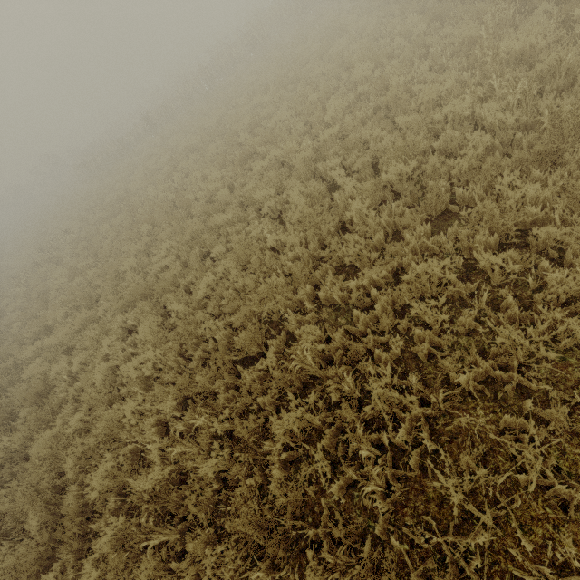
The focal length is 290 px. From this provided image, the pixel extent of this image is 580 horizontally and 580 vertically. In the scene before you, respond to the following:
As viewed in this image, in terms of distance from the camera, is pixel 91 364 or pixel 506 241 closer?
pixel 506 241

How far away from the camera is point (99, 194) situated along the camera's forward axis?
59.4ft

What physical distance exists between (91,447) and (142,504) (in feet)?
5.66

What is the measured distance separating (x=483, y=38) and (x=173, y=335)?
935 cm

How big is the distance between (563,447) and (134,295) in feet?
27.8

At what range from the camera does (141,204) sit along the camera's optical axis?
1372cm

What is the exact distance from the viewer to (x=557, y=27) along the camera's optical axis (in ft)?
20.4

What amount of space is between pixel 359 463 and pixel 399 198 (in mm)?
4703

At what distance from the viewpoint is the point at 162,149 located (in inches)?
669

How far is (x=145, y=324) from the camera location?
6383mm

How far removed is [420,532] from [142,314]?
22.2ft

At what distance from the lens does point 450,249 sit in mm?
4430

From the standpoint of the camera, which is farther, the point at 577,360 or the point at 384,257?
the point at 384,257

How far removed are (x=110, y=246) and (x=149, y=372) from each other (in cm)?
849

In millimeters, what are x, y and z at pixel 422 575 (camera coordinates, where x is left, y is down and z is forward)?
(-1225, 2630, 2676)

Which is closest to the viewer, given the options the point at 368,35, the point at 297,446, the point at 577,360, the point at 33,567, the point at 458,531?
the point at 458,531

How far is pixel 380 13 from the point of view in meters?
12.4

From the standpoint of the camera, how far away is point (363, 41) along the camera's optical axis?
11.0 m

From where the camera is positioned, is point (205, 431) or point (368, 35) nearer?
point (205, 431)

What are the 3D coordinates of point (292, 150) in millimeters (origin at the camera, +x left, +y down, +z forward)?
(-64, -3924, 8180)

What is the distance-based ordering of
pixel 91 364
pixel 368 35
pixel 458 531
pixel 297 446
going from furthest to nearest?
pixel 368 35 > pixel 91 364 > pixel 297 446 > pixel 458 531

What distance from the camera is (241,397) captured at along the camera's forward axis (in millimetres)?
4812
